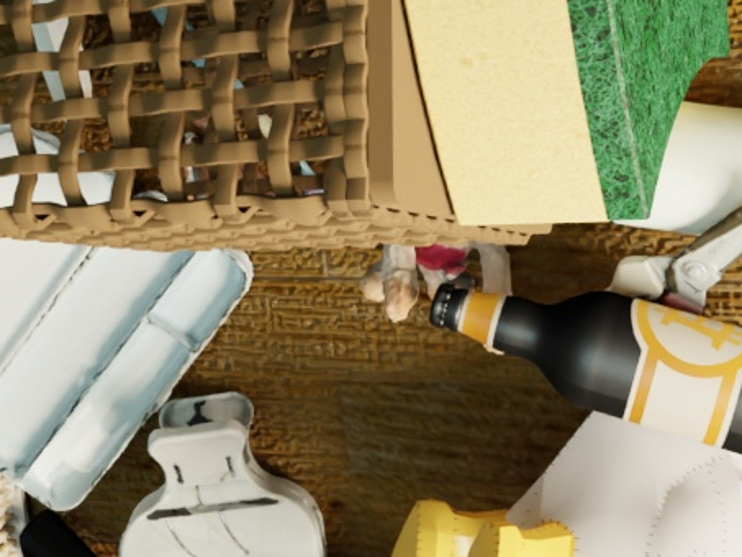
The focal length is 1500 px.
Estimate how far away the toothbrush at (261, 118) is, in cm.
87.0
